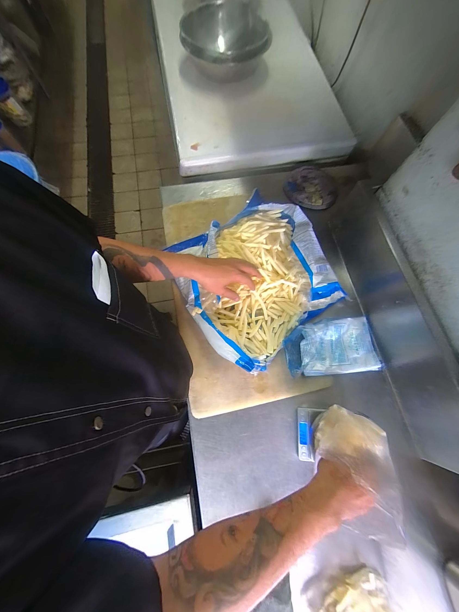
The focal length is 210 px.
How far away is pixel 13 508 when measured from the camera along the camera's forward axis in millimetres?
143

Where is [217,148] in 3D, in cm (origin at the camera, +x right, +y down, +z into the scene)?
(-4.4, -55.6, 74.0)

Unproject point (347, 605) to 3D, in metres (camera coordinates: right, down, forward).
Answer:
(0.213, 0.540, 0.378)

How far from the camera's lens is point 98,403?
8.29 inches

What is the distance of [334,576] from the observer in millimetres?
419

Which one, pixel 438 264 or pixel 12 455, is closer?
pixel 12 455

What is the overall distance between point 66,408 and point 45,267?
0.129 metres

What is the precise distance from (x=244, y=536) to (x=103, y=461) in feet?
0.653

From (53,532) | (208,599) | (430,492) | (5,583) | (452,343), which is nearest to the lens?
(5,583)

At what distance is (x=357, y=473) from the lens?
1.001ft

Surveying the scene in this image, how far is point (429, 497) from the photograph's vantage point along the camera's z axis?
1.646 ft

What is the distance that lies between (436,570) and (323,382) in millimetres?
428

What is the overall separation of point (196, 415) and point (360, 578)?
16.87 inches

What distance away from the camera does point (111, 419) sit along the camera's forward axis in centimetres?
22.4

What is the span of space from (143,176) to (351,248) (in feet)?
6.435

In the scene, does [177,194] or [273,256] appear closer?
[273,256]

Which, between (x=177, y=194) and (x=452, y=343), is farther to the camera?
(x=177, y=194)

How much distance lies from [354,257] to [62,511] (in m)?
0.752

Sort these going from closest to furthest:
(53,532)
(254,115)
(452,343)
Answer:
(53,532) < (452,343) < (254,115)

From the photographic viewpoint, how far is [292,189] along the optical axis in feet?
2.293

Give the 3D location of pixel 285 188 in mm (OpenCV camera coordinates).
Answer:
(189, -395, 705)

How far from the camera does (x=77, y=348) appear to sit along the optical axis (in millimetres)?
201

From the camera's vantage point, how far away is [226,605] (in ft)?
0.708
